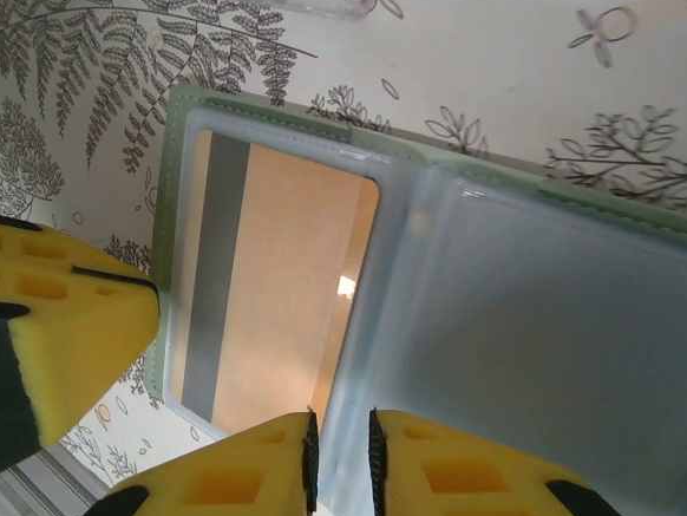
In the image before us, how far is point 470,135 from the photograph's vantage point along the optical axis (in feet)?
0.317

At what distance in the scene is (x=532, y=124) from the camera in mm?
91

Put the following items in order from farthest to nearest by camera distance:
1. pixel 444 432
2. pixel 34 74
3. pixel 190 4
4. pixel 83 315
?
pixel 34 74 → pixel 190 4 → pixel 83 315 → pixel 444 432

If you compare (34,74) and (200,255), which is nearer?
(200,255)

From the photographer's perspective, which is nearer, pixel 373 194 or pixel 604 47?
pixel 604 47

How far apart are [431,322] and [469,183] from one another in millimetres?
30

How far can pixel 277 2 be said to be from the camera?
113 mm

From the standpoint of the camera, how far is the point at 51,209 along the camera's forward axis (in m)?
0.178

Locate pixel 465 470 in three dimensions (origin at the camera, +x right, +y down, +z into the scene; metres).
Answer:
(0.019, 0.033, 0.072)

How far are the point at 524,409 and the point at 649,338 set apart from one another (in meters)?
0.027

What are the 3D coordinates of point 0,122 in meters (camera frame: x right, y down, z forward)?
(-0.140, -0.055, 0.184)

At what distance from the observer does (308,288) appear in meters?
0.114

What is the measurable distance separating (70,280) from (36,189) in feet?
0.316

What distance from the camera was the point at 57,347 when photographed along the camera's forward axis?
96 millimetres

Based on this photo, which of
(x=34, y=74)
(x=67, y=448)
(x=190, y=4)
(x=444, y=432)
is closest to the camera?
(x=444, y=432)

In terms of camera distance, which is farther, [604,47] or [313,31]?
[313,31]

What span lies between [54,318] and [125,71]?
0.086m

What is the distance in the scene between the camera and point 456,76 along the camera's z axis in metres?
0.096

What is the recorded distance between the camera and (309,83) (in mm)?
113

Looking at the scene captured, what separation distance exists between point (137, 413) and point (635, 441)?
164 millimetres

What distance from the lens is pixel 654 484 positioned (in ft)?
0.270

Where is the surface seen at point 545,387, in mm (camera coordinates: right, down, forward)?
(41, 26, 92)

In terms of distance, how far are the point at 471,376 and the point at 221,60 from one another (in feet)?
0.336
